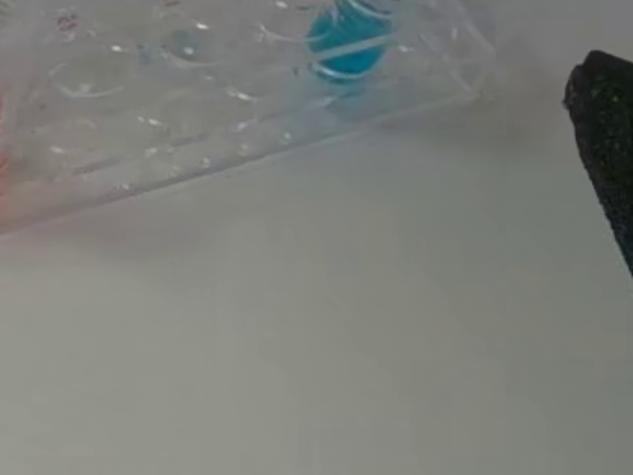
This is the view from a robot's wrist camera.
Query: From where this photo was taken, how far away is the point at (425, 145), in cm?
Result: About 41.8 centimeters
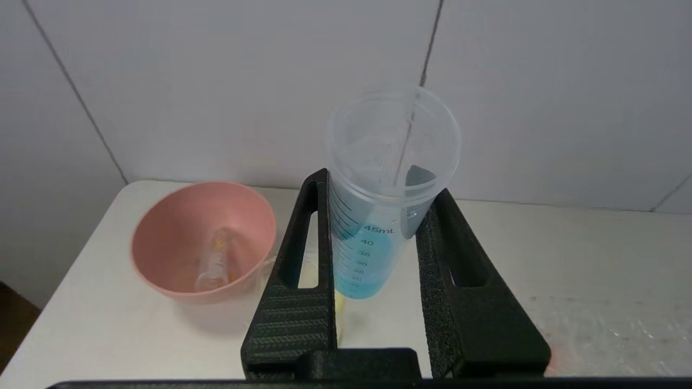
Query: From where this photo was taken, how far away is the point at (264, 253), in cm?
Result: About 40.4 centimeters
